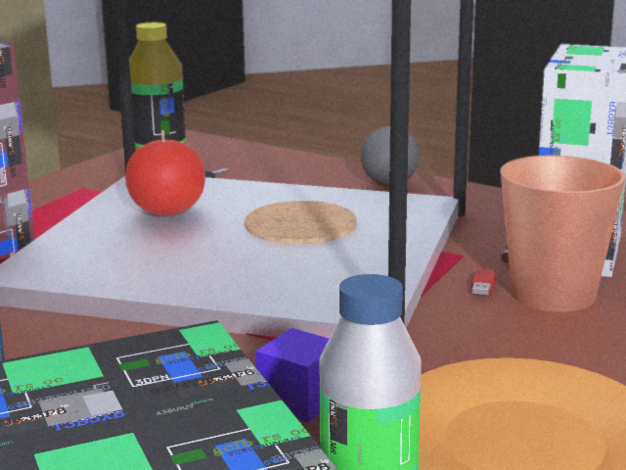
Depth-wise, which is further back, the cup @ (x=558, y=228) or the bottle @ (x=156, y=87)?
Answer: bottle
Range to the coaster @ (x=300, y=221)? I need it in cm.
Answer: 92.1
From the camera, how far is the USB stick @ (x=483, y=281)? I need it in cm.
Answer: 83.0
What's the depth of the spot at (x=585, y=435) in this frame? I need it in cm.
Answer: 63.2
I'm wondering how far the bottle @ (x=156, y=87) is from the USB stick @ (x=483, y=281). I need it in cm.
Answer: 45.2
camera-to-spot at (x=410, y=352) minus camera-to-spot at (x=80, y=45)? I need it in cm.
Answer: -352.8
